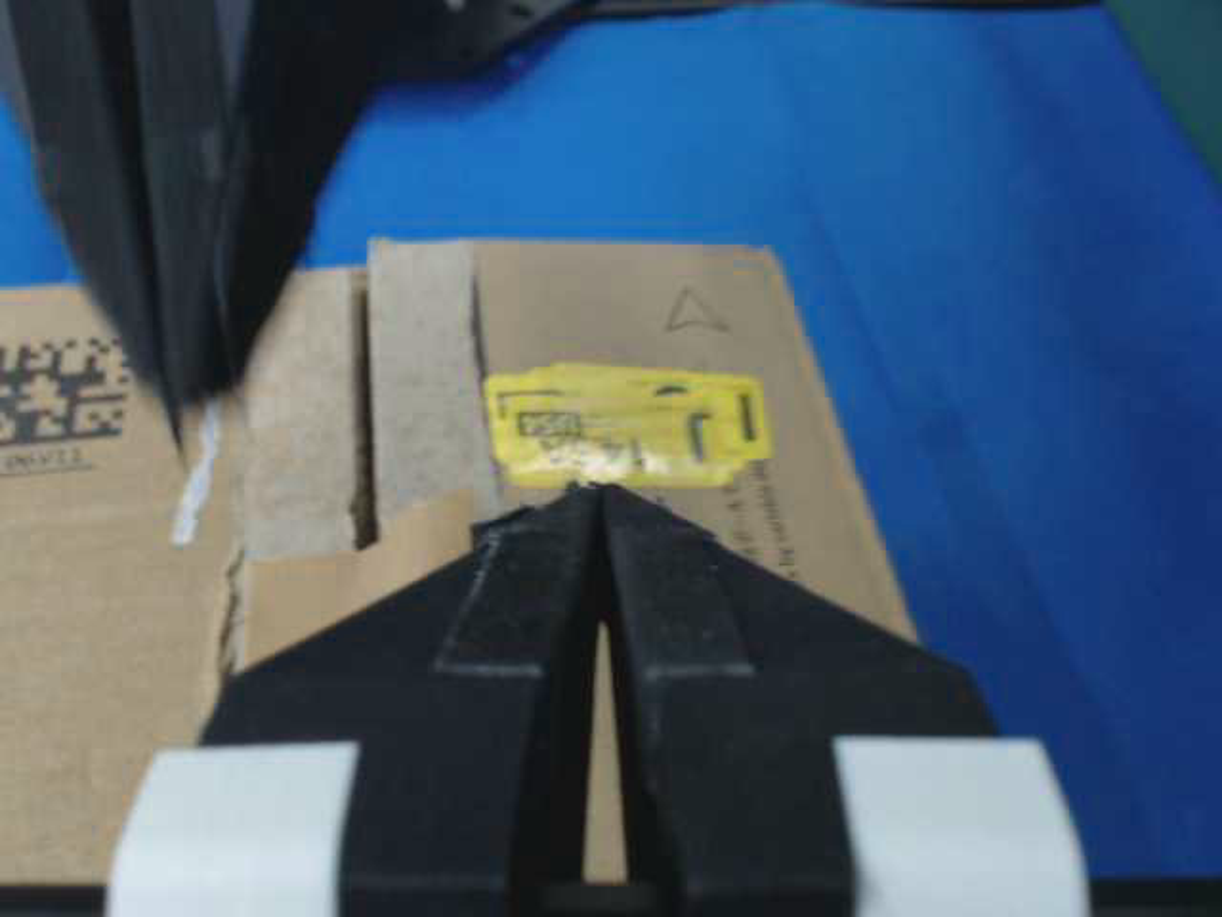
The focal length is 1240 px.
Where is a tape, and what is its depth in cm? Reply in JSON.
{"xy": [566, 421], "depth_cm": 26.8}
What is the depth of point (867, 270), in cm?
47.2
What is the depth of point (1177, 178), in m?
0.520
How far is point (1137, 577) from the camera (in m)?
0.379
